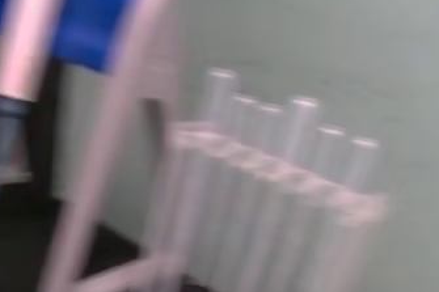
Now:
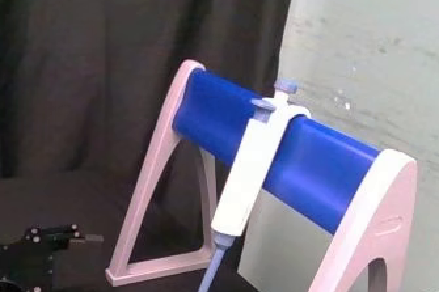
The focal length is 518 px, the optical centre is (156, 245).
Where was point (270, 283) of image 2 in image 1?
hidden
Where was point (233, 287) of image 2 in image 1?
[39, 197]
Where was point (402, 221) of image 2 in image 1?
[172, 62]
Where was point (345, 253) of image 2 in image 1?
[121, 85]
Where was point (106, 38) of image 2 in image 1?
out of view
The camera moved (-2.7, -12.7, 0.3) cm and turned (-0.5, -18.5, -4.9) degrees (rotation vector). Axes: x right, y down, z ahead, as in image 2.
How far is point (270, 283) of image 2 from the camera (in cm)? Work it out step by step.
In image 1: hidden, so can't triangulate
Estimated depth ≈ 110.0 cm
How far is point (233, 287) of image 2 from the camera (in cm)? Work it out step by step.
In image 1: (39, 197)
Lens distortion: small
Without the rotation = (39, 197) rotated by (0.5, 18.5, 4.9) degrees = (213, 191)
Shift in y = 191 − 287 = -96 px
Pixels from centre = 191 − 245 = -54 px
Depth = (focal length × move down − pixels from centre × move ahead) / shift = (518 × (-12.7) − (-54) × 0.3) / (-96) = (-6578.6 − (-16.2)) / (-96) = -6562.4 / (-96) = 68.4 cm
